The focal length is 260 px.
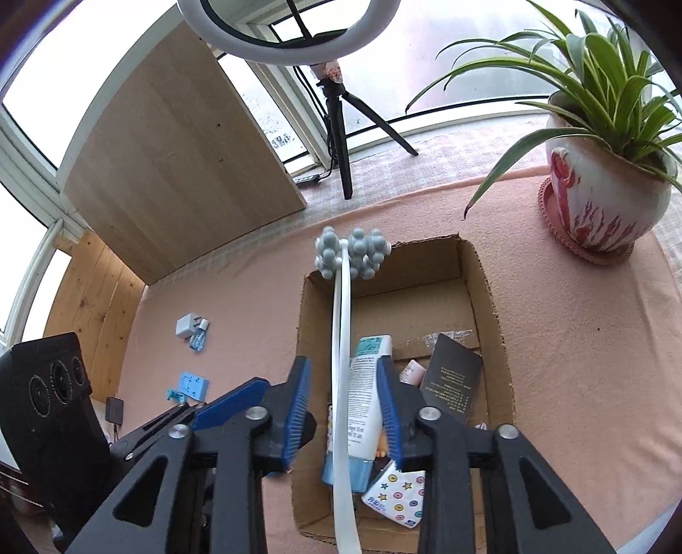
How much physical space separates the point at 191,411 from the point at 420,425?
0.454ft

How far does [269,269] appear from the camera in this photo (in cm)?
40.0

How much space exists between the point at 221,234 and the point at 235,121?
23.9cm

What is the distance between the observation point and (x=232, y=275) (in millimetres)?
440

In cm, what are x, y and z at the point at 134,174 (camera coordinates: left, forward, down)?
(41.2, 35.9, -24.0)

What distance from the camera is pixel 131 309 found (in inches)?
23.05

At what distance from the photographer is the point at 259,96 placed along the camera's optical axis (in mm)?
376

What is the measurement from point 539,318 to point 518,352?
0.04 m

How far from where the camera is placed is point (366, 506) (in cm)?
19.0

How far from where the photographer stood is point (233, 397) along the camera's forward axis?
0.15m

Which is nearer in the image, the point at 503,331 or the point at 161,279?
the point at 503,331

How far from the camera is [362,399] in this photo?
0.683 ft

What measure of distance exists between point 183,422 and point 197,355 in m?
0.30

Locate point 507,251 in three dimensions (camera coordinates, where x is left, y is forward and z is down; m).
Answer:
(-0.187, 0.253, -0.050)

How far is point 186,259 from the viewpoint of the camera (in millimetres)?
543

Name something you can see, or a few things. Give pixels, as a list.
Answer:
- potted spider plant (605, 170)

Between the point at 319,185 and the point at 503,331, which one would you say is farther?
the point at 319,185

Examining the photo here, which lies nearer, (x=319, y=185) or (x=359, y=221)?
(x=359, y=221)
